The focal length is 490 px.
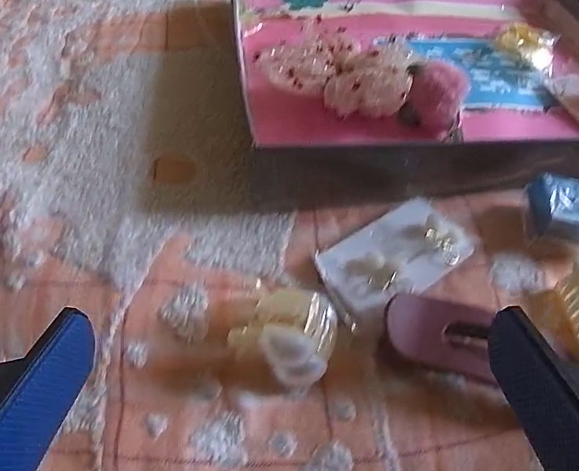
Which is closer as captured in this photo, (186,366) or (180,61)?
(186,366)

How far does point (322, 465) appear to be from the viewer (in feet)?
0.535

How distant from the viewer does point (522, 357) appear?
0.309ft

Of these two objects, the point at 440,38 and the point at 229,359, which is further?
the point at 440,38

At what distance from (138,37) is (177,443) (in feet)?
0.900

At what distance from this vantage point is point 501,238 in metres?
0.220

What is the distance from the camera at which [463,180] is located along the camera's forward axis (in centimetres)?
22.7

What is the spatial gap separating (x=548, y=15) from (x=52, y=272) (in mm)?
448

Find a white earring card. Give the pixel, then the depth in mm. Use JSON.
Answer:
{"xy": [396, 263], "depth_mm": 202}

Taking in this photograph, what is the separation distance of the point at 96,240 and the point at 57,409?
13.1cm

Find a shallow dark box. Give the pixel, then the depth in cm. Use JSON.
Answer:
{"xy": [478, 154], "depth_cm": 21.4}

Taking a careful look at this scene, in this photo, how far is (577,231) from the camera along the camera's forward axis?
20.1 cm

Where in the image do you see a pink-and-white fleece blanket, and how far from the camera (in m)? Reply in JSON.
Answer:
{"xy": [53, 168], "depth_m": 0.237}

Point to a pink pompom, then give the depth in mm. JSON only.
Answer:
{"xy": [440, 90], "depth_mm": 239}

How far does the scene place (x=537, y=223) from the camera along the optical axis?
0.684 ft

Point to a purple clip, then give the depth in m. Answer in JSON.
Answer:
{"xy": [439, 338], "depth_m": 0.176}

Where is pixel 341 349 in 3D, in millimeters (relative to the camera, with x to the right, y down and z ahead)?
(21, 46, 190)

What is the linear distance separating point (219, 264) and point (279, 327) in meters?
0.054

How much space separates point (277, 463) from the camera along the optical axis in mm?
163

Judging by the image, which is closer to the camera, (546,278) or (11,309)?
(11,309)

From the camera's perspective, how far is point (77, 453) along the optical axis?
0.518ft

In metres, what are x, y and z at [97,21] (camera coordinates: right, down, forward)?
(-0.151, -0.163, 0.330)

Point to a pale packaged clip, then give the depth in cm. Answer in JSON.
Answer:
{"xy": [289, 330], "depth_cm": 16.5}
